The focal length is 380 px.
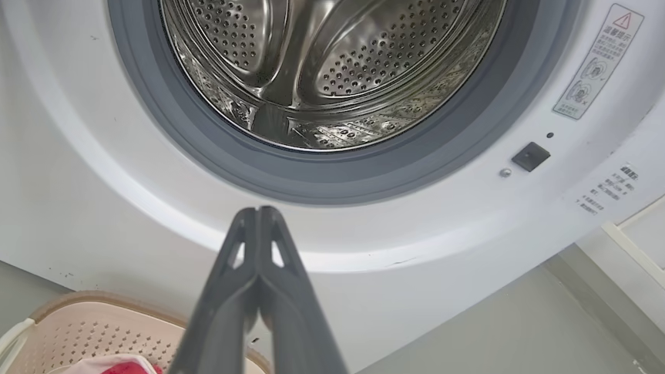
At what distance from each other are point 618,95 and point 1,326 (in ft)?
2.26

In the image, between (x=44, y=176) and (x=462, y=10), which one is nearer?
(x=44, y=176)

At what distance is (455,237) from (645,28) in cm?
21.8

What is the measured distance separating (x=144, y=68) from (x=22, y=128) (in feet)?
0.45

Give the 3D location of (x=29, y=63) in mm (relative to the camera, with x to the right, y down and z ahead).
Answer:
(-256, -106, 282)

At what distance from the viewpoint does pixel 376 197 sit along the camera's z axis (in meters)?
0.38

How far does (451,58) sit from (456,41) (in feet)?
0.12

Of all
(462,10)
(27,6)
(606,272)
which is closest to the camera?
(27,6)

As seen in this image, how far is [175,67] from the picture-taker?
0.38m

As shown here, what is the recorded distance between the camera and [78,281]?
1.488ft

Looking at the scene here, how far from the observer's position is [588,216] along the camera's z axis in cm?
37.4

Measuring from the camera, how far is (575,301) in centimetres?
149.3

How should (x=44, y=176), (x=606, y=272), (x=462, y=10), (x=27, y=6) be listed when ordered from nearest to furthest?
(x=27, y=6) < (x=44, y=176) < (x=462, y=10) < (x=606, y=272)

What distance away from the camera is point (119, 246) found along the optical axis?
407 millimetres

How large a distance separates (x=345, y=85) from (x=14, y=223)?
580mm

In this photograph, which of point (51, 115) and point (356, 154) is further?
point (356, 154)

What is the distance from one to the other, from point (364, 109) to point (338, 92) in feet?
0.20

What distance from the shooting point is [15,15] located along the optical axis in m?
0.26

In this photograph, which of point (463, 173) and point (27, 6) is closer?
point (27, 6)

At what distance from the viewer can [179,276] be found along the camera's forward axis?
1.430 ft

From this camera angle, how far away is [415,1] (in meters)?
0.66

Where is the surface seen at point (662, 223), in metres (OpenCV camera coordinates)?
(1.249, 0.140, 1.612)

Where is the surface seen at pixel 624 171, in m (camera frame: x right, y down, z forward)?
(0.236, -0.012, 0.344)
